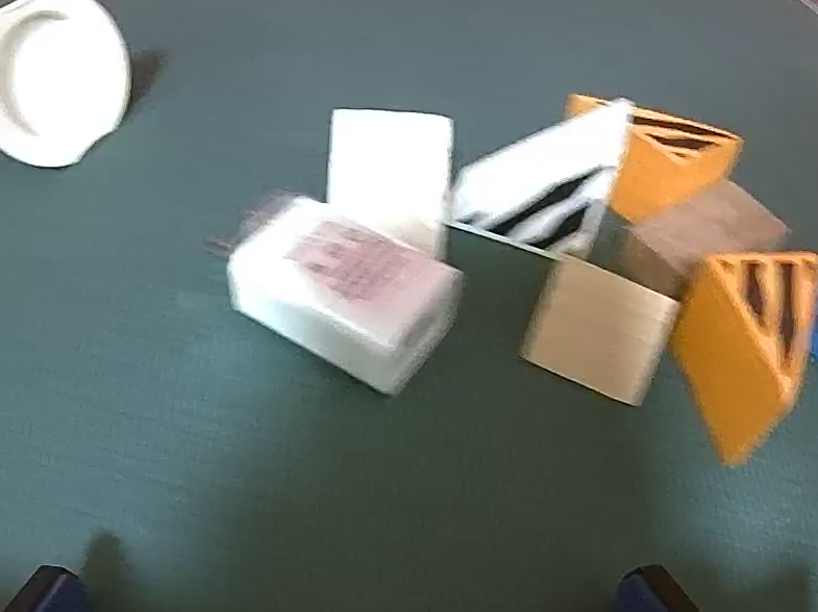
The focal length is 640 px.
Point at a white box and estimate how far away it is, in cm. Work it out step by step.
Pixel: (388, 160)
Endpoints: (327, 174), (450, 184)
Size in pixels = √((450 − 327)² + (184 − 174)²) = 123 px
True size ≈ 3.3 cm
Depth = focal length × true size / size in pixels = 640 × 3.3 / 123 = 17.2 cm
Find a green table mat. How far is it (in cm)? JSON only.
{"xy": [247, 589], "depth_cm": 11.5}
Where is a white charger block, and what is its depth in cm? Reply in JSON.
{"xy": [347, 298], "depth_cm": 13.0}
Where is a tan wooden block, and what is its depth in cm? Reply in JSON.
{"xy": [602, 331], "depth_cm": 13.8}
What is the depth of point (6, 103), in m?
0.182
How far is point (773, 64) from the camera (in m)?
0.280
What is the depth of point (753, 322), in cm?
11.5
